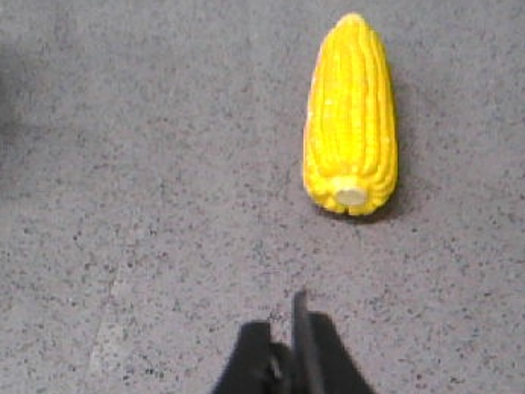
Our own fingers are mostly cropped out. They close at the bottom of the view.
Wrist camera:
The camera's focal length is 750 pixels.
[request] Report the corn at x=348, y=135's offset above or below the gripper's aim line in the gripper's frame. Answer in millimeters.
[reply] The TCP, moving up or down in the tool frame to center on the corn at x=348, y=135, needs to go 50mm down.
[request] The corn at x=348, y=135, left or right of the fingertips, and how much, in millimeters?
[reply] 34mm right to line up with the corn at x=348, y=135.
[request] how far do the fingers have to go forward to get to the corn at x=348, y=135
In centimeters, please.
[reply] 28.0cm or so.
